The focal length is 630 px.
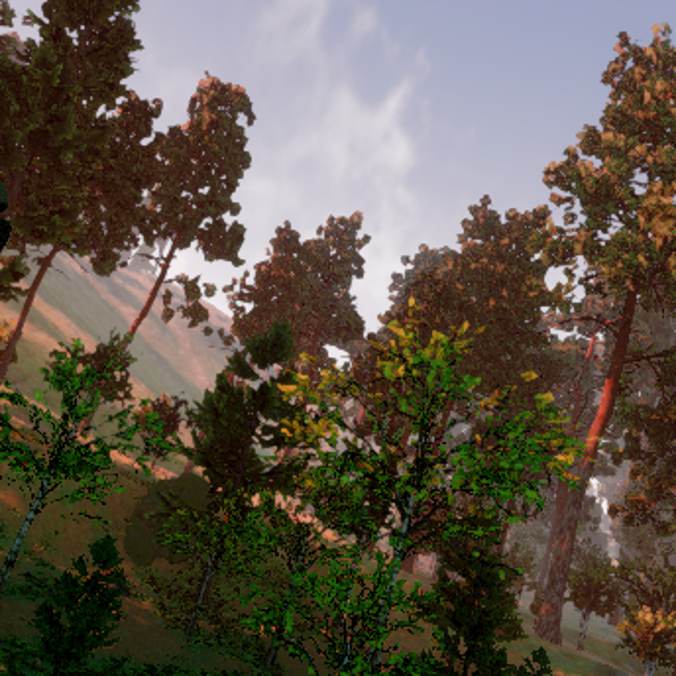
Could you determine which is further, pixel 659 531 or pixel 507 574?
pixel 659 531

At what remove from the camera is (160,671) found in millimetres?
19016

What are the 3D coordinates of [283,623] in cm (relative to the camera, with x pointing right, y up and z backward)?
(-115, -589, -1307)

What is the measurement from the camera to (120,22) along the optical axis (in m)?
39.6

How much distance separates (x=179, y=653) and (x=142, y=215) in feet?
102

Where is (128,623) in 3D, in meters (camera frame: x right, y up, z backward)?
(-7.67, -10.37, -22.64)

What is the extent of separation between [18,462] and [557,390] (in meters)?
66.4

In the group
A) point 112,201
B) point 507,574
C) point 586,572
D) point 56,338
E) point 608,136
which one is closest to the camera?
point 507,574

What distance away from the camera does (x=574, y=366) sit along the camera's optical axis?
68845 millimetres

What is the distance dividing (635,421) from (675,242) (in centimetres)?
1458

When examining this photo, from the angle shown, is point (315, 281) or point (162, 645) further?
point (315, 281)

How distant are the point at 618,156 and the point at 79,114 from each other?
43933 millimetres

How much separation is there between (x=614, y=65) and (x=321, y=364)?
3955cm

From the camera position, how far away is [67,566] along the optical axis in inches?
1117

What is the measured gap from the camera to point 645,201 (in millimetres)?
50709

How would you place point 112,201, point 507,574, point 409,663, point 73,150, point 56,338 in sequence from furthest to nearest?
1. point 56,338
2. point 112,201
3. point 507,574
4. point 73,150
5. point 409,663

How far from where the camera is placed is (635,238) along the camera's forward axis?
4631cm

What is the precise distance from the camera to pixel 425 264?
78815mm

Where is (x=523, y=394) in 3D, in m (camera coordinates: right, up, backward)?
(17.28, -5.19, -60.59)

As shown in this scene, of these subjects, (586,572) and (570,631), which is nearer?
(586,572)

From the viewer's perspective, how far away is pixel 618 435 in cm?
7033

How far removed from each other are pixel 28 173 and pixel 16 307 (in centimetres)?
3503

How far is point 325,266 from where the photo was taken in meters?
61.9
